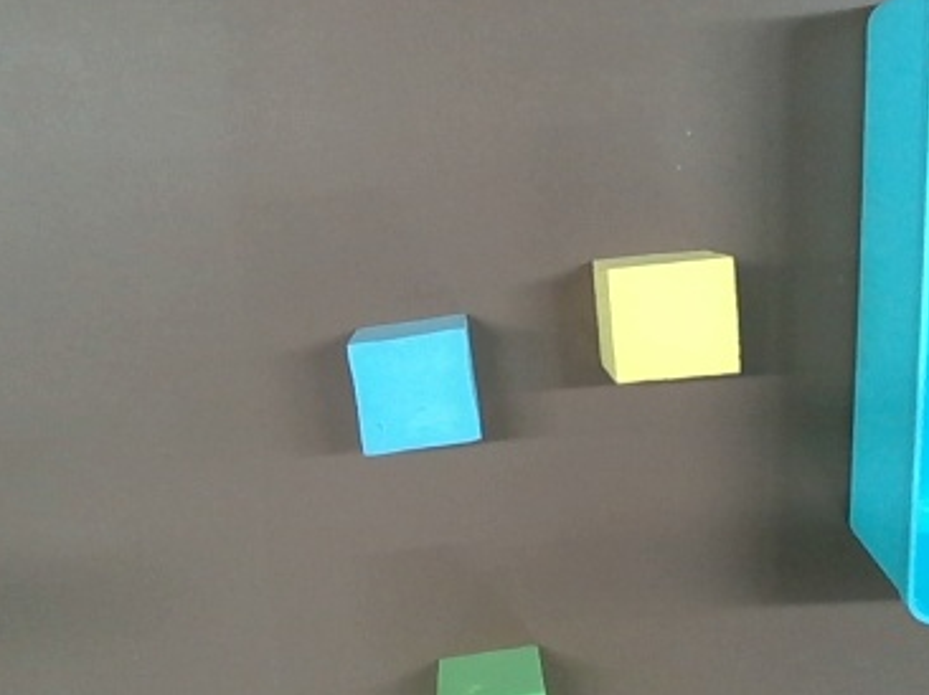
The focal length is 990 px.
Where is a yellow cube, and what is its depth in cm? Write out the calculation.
Location: (666, 305)
Endpoints: (662, 254), (672, 380)
Size in the image = sqrt((672 - 662)^2 + (380 - 254)^2) = 126 px
Actual size: about 6.4 cm
Depth = focal length * actual size / size in the image = 990 * 6.4 / 126 = 50.3 cm
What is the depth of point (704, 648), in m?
0.596
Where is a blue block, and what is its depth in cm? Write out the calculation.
Location: (412, 369)
Endpoints: (406, 324), (423, 447)
Size in the image = sqrt((423 - 406)^2 + (447 - 324)^2) = 124 px
Actual size: about 6.4 cm
Depth = focal length * actual size / size in the image = 990 * 6.4 / 124 = 51.1 cm
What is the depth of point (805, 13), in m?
0.525
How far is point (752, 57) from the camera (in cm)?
52.9
